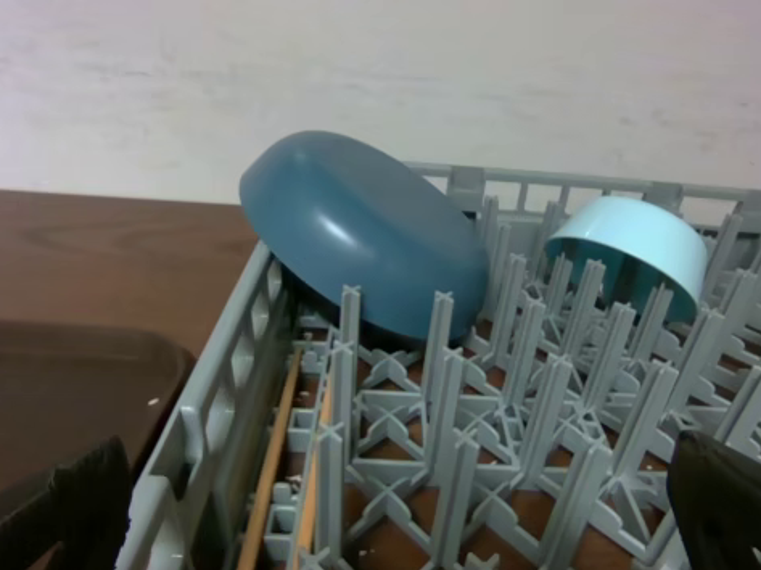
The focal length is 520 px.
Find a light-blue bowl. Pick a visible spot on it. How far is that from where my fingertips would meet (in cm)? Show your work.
Where the fingertips would meet: at (402, 479), depth ≈ 9.5 cm
Light-blue bowl: at (621, 232), depth ≈ 35.0 cm
Ahead = object depth − fingertip depth = 35.0 − 9.5 = 25.5 cm
Right of the fingertips ≈ 14.7 cm
Down from the fingertips ≈ -7.1 cm
Distance = √(ahead² + right² + down²) = √(25.5² + 14.7² + (-7.1)²) = 30.3 cm
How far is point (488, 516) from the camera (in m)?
0.26
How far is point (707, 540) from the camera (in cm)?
8.2
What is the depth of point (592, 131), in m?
0.57
